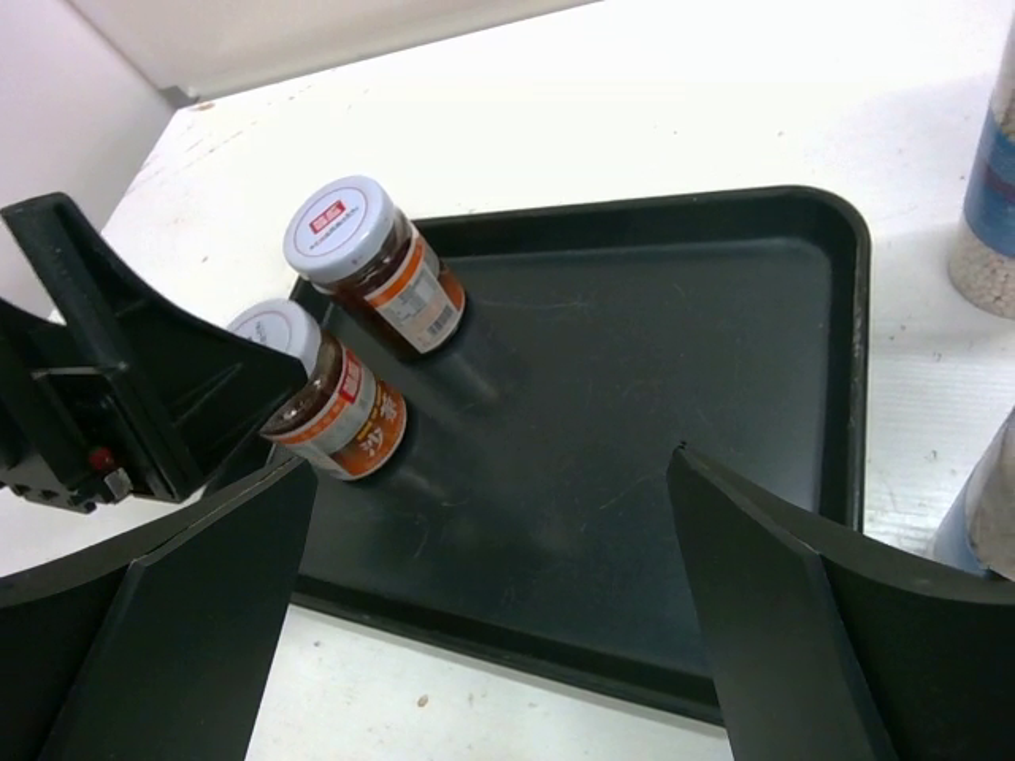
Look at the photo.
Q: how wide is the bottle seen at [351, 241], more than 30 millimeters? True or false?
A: True
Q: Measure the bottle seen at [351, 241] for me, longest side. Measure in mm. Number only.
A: 106
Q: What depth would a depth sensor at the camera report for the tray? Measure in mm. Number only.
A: 327
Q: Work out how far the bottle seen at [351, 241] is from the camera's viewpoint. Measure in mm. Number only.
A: 301
